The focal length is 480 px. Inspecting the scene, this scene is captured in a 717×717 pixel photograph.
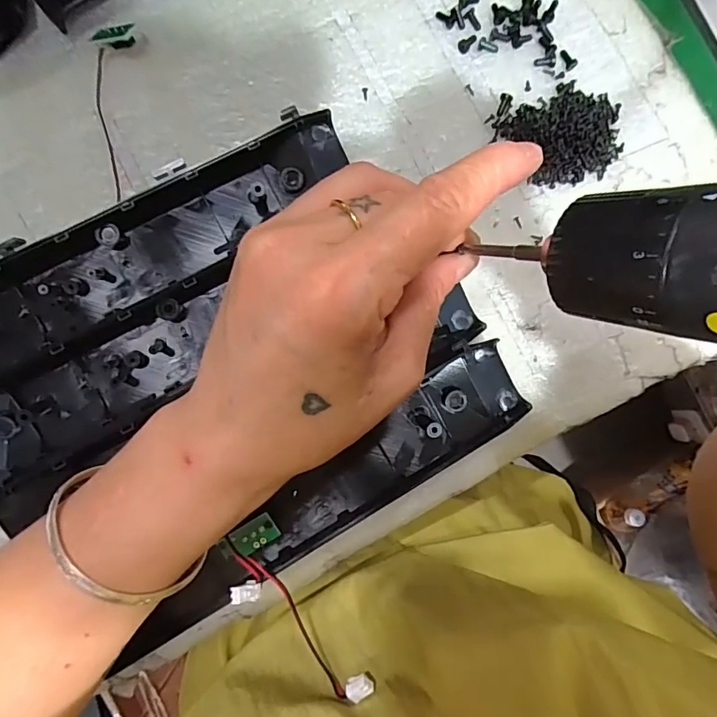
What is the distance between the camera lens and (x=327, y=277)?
0.397 feet

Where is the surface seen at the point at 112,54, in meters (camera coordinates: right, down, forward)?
(-0.140, -0.173, 0.274)

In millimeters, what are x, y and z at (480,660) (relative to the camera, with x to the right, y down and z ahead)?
(42, 104, 166)

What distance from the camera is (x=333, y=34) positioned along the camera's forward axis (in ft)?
0.958

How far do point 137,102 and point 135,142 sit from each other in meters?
0.023

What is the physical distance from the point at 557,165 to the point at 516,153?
17.9 cm

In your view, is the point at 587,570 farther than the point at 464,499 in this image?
No

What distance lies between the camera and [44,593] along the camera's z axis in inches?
6.27

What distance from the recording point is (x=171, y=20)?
0.282 metres

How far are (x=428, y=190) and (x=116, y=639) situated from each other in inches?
7.44

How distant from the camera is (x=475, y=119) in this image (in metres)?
0.296

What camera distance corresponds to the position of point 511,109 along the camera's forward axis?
11.61 inches

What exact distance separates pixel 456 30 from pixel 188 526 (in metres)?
0.312

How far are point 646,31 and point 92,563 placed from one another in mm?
412

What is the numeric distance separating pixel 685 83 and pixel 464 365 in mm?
231

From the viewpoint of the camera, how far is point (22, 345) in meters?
0.259

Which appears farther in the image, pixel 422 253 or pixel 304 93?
pixel 304 93

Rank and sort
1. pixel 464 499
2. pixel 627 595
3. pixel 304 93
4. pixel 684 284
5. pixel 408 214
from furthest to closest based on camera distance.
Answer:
1. pixel 464 499
2. pixel 304 93
3. pixel 627 595
4. pixel 408 214
5. pixel 684 284

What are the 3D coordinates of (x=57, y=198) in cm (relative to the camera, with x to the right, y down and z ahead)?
(-16.7, -8.9, 26.8)

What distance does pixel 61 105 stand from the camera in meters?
0.269

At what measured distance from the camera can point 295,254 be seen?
0.128 m

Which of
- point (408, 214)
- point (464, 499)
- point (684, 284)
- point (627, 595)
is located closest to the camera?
point (684, 284)
